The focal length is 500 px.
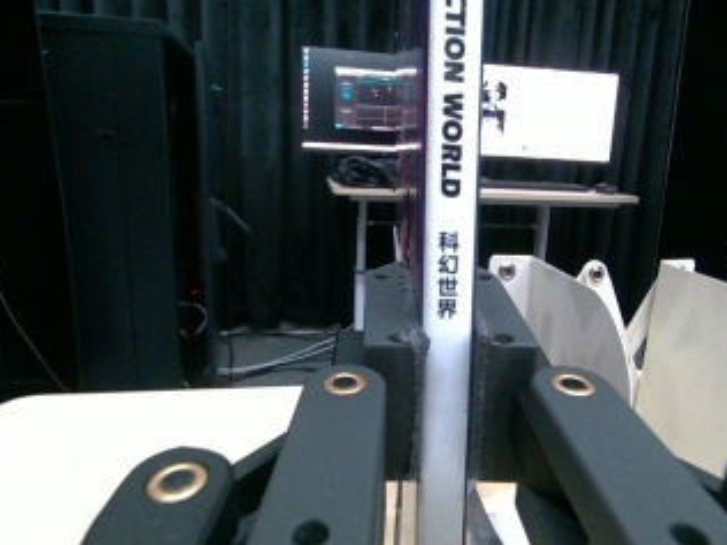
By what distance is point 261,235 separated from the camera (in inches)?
84.54

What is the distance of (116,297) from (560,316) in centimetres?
139.9

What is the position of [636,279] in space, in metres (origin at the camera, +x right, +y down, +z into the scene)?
(1.416, 0.036, 2.526)

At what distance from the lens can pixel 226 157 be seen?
2041mm

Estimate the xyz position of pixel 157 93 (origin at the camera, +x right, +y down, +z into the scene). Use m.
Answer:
(-0.528, -0.461, 1.299)

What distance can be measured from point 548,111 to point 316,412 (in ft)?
6.717

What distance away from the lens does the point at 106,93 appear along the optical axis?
126.8 centimetres

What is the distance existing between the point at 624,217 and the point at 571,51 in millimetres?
841

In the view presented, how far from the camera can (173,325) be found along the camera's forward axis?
1.459 m

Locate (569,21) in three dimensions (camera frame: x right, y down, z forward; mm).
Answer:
(904, -1101, 2141)

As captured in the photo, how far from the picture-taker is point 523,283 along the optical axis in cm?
25.7

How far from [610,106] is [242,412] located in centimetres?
198.2

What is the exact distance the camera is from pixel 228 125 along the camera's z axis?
79.47 inches

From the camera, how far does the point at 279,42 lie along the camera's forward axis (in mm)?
1980

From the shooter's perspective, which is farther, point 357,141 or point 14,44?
point 357,141

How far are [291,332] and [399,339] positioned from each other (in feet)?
7.401

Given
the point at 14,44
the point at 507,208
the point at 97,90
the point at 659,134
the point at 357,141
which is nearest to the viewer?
the point at 14,44

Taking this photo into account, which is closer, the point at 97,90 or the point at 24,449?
the point at 24,449

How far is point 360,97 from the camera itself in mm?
1781

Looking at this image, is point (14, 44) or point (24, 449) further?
point (14, 44)

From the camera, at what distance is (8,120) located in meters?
1.131

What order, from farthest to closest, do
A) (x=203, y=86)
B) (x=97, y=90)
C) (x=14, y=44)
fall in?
(x=203, y=86), (x=97, y=90), (x=14, y=44)

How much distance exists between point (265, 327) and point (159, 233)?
0.945 m
